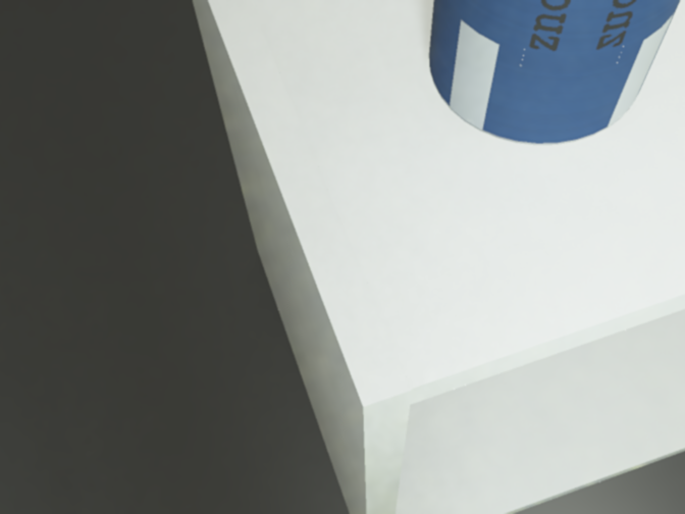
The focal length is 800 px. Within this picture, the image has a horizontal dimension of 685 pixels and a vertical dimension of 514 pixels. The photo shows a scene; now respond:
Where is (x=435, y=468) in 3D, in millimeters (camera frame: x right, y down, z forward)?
(58, 131, 497)

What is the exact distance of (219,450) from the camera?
1.705 ft

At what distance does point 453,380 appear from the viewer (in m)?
0.216

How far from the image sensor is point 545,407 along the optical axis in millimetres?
514

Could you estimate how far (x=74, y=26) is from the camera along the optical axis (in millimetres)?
706

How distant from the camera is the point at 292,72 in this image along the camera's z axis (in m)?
0.262

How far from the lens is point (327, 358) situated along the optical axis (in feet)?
0.889

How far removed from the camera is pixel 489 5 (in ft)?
0.663

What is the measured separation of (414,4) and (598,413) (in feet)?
1.082

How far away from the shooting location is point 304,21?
273 millimetres

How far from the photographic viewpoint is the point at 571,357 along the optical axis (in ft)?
1.735

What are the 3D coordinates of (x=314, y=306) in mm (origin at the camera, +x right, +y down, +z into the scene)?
(-9, 16, 256)

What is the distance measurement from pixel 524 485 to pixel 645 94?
1.000ft

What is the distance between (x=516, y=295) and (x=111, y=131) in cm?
50.2

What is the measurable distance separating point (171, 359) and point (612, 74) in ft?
1.325

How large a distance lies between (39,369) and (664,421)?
0.417 meters

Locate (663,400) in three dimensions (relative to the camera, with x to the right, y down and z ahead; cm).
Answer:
(20.2, 9.0, 51.4)
